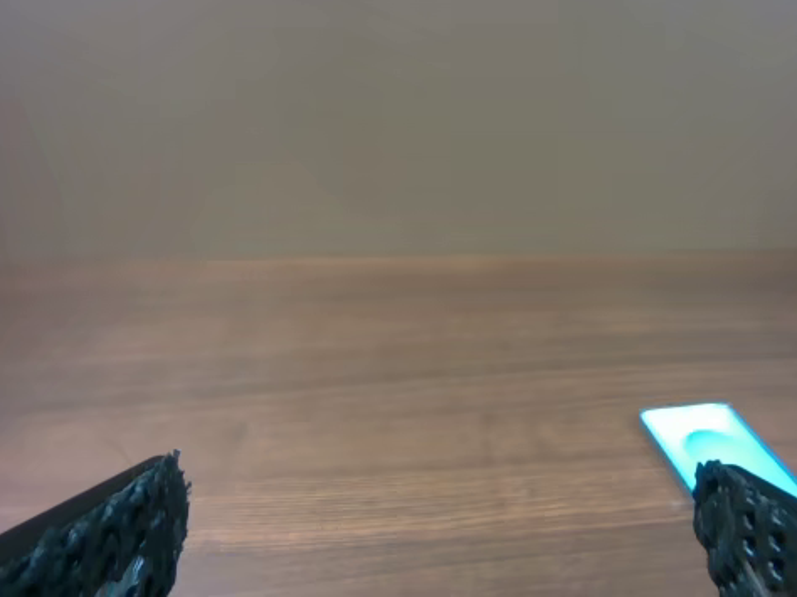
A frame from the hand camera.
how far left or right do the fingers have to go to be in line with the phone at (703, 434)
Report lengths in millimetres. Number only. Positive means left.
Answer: -171
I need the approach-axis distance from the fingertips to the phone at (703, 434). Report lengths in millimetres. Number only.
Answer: 218
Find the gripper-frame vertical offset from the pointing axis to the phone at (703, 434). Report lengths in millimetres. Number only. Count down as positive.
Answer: 174
